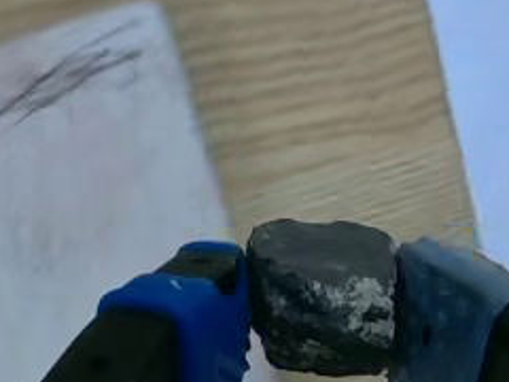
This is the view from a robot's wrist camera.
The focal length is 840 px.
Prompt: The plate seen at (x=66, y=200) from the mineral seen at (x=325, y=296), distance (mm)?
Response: Best guess: 67 mm.

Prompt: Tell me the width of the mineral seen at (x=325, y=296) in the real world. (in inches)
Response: I'd put it at 0.9 in.

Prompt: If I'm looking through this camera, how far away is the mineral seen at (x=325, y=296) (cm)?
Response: Roughly 12.8 cm from the viewpoint.

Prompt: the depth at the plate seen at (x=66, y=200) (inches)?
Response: Roughly 6.7 in.

